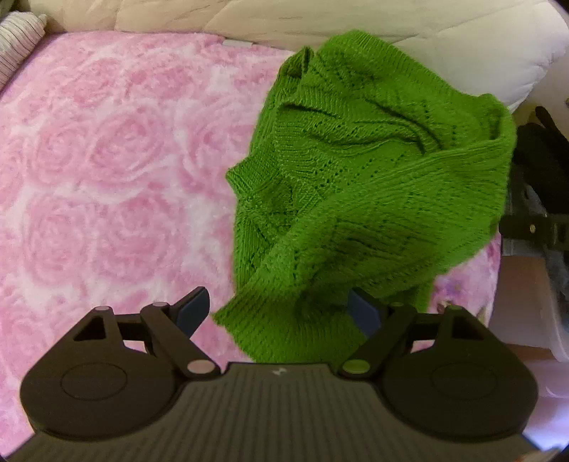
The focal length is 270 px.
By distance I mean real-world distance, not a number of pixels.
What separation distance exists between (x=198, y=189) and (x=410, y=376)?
0.777 ft

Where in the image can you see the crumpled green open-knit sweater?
(359, 199)

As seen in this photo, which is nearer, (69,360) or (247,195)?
(69,360)

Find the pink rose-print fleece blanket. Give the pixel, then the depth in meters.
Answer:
(106,171), 0.247 meters

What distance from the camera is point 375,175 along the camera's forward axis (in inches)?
8.34

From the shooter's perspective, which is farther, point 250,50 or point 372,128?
point 250,50

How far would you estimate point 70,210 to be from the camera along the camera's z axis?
0.757ft

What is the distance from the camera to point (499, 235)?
258 mm

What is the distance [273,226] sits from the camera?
214 mm

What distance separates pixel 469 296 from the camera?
0.228 meters

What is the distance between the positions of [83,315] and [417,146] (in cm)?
36.7

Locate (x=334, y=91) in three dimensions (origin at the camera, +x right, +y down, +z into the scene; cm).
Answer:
(5.4, -13.2, 22.8)

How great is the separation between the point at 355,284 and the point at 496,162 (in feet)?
0.538

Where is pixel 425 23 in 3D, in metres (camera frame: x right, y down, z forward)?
(0.166, -0.232, 0.197)

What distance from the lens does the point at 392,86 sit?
21.9cm

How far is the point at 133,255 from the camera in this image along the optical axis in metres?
0.229

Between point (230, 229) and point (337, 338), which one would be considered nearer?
point (337, 338)

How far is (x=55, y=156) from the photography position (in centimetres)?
23.7

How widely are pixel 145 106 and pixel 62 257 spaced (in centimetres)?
20.1
